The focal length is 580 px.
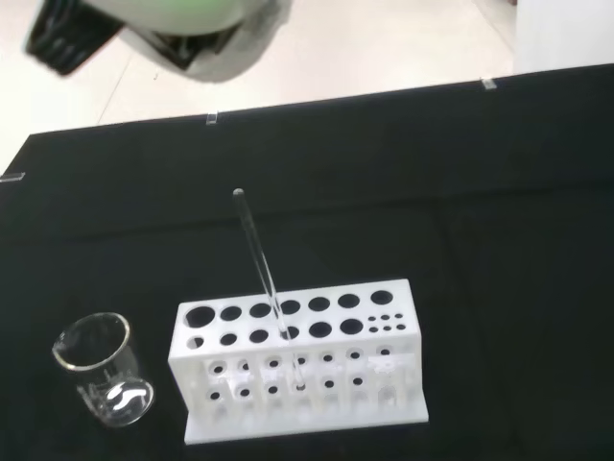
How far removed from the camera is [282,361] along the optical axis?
0.543 m

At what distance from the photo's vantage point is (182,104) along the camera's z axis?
240.8 cm

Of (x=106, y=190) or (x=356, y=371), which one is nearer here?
(x=356, y=371)

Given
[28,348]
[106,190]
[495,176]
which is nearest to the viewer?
[28,348]

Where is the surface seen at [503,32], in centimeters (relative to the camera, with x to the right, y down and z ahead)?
(84.7, -87.5, 259.4)

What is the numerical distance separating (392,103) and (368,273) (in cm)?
44.8

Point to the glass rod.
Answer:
(265, 269)

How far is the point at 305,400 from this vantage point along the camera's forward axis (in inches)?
22.64

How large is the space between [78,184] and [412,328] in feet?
2.150

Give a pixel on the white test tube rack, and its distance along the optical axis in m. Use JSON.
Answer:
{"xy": [298, 370], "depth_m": 0.559}

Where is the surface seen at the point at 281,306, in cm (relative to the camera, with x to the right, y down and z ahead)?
(-2.8, 7.4, 57.3)

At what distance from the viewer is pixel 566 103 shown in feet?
3.232

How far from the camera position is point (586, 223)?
0.746 meters

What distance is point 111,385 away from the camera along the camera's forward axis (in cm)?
54.5

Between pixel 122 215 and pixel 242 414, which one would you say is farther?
pixel 122 215

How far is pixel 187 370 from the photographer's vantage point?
540mm

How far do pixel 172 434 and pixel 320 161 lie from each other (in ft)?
1.620

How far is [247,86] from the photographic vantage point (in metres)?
2.465

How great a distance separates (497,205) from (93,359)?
1.763 feet
